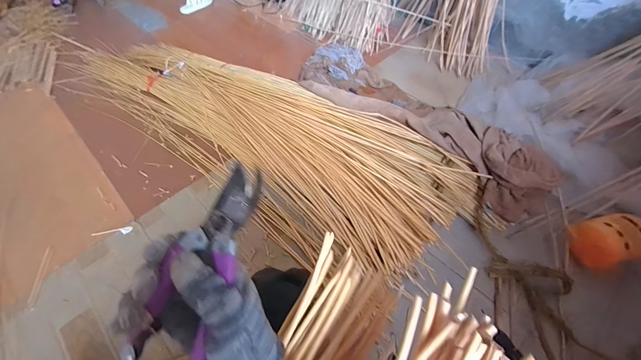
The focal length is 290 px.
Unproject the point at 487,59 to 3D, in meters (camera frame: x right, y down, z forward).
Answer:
(0.731, -0.530, 1.271)

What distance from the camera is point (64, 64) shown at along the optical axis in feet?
4.617

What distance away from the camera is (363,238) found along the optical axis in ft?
2.563

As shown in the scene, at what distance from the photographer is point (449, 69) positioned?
1.306 meters

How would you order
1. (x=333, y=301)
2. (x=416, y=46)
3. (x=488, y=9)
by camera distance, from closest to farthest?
1. (x=333, y=301)
2. (x=488, y=9)
3. (x=416, y=46)

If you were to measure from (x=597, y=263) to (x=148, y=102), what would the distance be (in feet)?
5.338

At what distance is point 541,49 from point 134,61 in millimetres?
1787

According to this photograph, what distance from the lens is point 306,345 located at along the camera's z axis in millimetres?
276

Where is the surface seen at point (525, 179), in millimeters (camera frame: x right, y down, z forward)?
(525, -2, 743)

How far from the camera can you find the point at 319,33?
1525 millimetres

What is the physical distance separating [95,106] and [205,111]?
1.817ft

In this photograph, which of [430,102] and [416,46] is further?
[416,46]

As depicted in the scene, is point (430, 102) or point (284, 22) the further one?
point (284, 22)

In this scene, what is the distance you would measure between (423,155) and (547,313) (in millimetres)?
523

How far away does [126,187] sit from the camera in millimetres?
1024

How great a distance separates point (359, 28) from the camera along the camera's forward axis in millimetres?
1379

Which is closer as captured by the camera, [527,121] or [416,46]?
[527,121]

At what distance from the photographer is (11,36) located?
1.509m

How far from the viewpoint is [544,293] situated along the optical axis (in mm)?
749

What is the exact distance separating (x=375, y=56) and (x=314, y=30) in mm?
374

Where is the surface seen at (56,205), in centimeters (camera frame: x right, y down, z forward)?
(-87.1, 8.5, 95.6)

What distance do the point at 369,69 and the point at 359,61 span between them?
86mm

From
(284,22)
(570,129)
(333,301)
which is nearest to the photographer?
(333,301)
